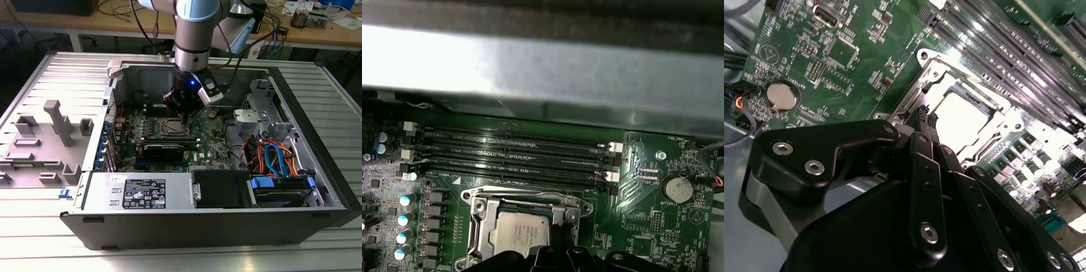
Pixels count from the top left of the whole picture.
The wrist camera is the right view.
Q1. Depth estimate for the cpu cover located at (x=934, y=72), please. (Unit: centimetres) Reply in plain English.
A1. The cpu cover located at (x=934, y=72) sits 15.0 cm from the camera.

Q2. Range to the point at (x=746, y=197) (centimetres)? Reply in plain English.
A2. The point at (x=746, y=197) sits 7.8 cm from the camera.

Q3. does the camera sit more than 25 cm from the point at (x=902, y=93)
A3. No

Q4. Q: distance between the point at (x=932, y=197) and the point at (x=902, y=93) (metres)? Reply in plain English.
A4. The real-world distance between the point at (x=932, y=197) and the point at (x=902, y=93) is approximately 0.099 m.

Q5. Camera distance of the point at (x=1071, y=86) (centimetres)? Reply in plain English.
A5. From the lens, the point at (x=1071, y=86) is about 16.0 cm away.

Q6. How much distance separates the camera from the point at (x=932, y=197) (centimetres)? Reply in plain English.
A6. The point at (x=932, y=197) appears at a camera distance of 7.9 cm.

